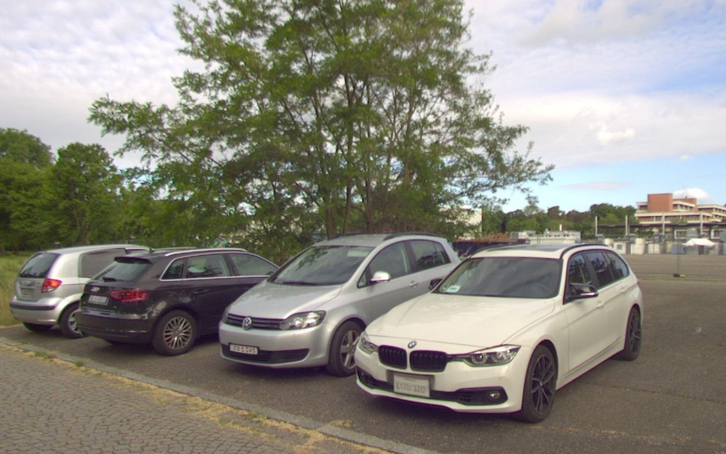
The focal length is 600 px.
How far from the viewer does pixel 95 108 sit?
14.3 m

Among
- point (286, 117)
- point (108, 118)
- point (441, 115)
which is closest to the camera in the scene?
point (108, 118)

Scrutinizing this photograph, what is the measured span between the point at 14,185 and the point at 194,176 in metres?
64.6

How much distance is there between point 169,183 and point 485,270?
8.95 metres

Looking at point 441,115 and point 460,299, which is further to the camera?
point 441,115

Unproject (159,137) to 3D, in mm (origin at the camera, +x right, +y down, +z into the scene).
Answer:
(-5005, -2152, 15241)

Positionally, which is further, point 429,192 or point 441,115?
point 441,115

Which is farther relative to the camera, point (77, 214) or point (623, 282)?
point (77, 214)

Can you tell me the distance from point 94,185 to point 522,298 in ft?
203

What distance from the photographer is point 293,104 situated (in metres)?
14.0

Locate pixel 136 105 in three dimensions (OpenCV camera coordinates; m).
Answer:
(-5.88, -3.08, 16.10)

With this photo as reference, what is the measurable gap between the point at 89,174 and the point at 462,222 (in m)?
52.2

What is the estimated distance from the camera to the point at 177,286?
851 cm

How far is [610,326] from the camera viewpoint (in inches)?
248

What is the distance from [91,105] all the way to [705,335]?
43.6 feet

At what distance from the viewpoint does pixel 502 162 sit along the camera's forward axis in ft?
65.7

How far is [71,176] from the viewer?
61.6 metres

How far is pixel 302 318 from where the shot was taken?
6.82 m

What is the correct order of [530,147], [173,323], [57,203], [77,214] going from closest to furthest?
[173,323], [530,147], [57,203], [77,214]

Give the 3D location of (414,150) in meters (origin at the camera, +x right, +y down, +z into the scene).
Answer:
(1.26, -1.80, 14.46)

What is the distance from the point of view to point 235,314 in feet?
23.3

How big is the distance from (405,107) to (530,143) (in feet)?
15.1

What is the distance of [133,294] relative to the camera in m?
8.14
